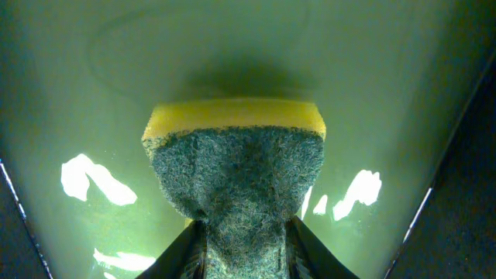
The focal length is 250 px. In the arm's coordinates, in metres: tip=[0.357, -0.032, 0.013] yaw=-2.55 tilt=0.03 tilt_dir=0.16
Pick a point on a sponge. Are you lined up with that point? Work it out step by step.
Sponge: at (235, 148)
Where the gripper would land: (246, 229)
Gap right in the image ≈ -0.004 m
Gap up in the image ≈ 0.037 m
Image right, in the arm's axes = (cos(yaw), sin(yaw)) = (cos(-2.55), sin(-2.55)) = (-0.830, -0.558)
Image up, in the arm's axes = (-sin(yaw), cos(yaw)) = (0.558, -0.830)
Move = gap right * image right + gap up * image up = -0.004 * (-0.830, -0.558) + 0.037 * (0.558, -0.830) = (0.024, -0.028) m
Target = tip + move = (0.357, -0.032) + (0.024, -0.028) = (0.381, -0.060) m
Length of the move = sqrt(0.024^2 + (-0.028)^2) = 0.037 m
Lined up (within 0.02 m)? 0.037 >= 0.02, so no
